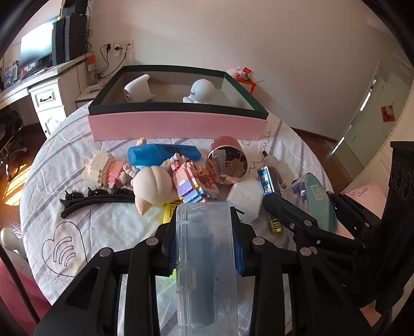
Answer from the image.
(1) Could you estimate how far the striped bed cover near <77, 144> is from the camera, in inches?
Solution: Roughly 7.1 inches.
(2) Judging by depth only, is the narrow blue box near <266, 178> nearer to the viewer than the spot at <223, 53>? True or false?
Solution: true
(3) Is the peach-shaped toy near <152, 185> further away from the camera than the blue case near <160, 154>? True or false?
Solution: false
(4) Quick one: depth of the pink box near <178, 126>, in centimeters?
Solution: Looks like 22.0 centimeters.
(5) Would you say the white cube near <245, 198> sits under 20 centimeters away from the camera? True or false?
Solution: true
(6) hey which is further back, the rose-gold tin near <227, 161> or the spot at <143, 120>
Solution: The spot at <143, 120> is the farther one.
